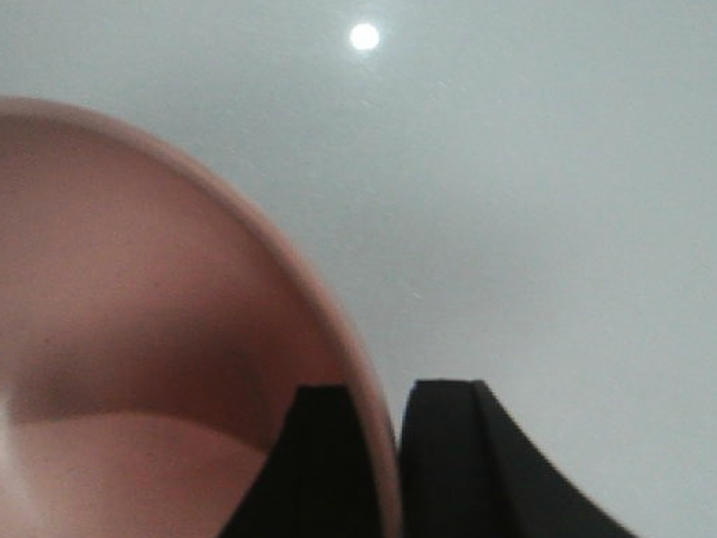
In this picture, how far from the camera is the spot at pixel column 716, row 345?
Roughly 10.6 in from the viewpoint.
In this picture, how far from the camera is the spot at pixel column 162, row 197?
Roughly 5.4 in from the viewpoint.
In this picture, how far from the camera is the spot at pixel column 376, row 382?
Roughly 10.6 in from the viewpoint.
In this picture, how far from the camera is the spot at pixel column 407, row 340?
Roughly 10.7 in from the viewpoint.
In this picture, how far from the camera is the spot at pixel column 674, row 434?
Roughly 10.4 in from the viewpoint.
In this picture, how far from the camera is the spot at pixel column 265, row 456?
Roughly 6.2 in from the viewpoint.
